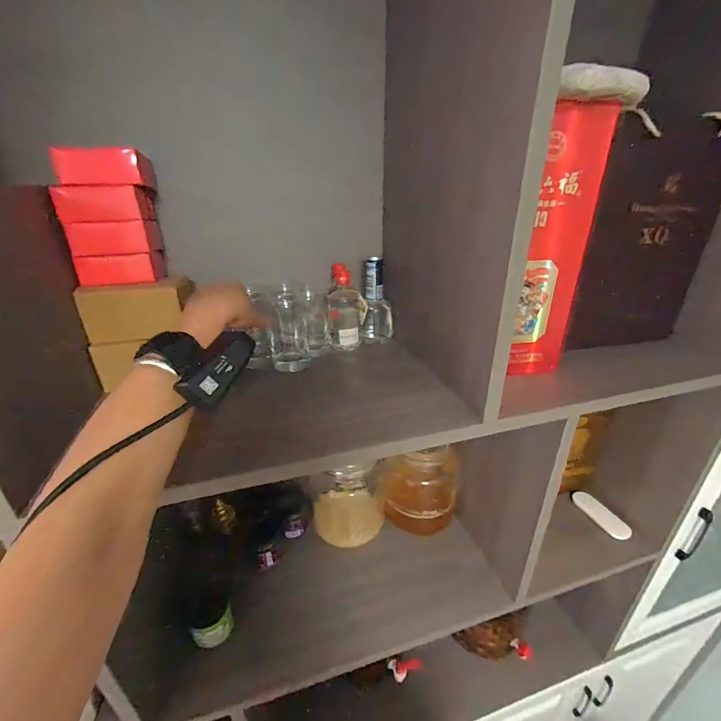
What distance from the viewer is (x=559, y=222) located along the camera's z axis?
40.9 cm

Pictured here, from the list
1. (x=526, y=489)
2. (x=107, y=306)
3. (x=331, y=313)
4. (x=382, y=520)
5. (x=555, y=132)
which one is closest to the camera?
(x=555, y=132)

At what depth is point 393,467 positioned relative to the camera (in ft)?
2.203

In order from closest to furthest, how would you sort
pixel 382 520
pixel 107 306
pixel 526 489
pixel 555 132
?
pixel 555 132 → pixel 107 306 → pixel 526 489 → pixel 382 520

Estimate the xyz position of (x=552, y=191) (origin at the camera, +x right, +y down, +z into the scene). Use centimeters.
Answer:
(20.6, -17.8, 39.1)

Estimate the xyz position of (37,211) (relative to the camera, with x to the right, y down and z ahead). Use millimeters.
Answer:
(-328, -150, 381)

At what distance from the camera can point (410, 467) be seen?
0.658m

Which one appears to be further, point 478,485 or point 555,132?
point 478,485

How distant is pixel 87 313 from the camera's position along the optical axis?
425 millimetres

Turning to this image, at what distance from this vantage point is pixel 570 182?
1.273ft

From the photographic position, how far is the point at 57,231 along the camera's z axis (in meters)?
0.407

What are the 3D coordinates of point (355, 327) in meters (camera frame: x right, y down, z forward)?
(-0.006, -0.047, 0.546)

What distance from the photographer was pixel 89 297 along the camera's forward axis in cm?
42.5

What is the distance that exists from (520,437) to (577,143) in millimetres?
460

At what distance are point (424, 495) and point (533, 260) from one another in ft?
1.429

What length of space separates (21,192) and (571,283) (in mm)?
590

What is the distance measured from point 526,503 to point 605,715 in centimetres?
111.7

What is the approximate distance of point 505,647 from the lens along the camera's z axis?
753 millimetres

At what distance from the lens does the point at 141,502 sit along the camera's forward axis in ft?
0.799

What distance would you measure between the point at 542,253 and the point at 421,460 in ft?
1.277

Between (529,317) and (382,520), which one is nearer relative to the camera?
(529,317)

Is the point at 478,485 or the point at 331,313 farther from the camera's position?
the point at 478,485

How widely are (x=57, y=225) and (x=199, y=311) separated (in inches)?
7.75
